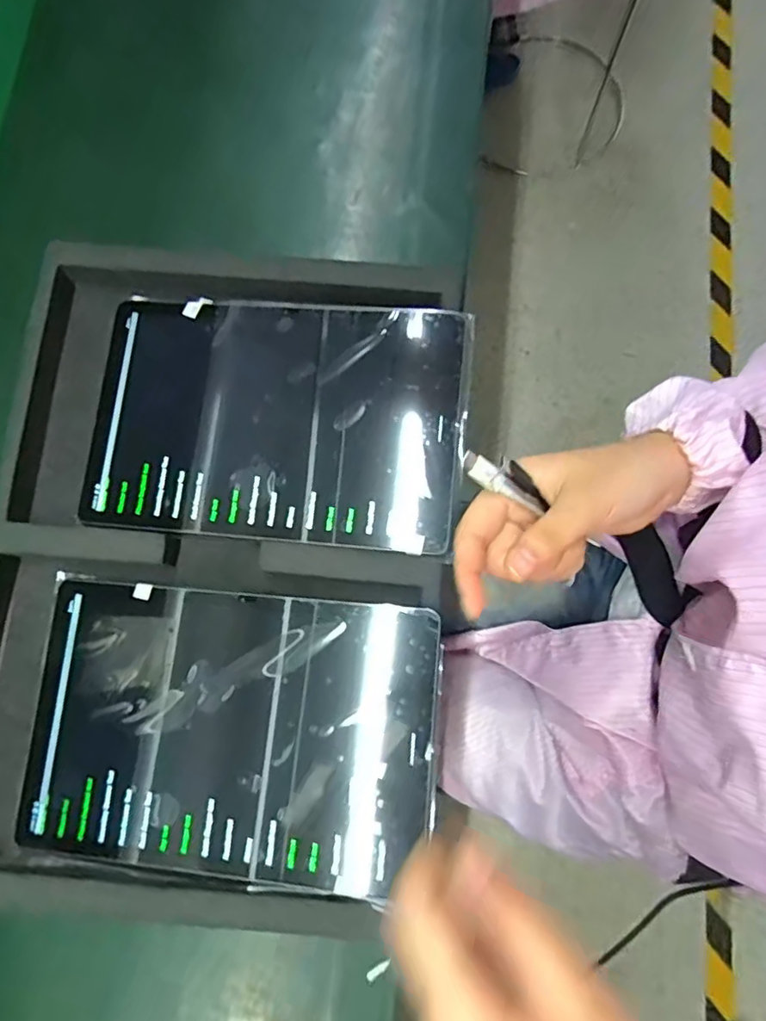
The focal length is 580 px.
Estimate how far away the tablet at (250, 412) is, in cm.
39.8
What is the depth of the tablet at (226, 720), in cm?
36.1
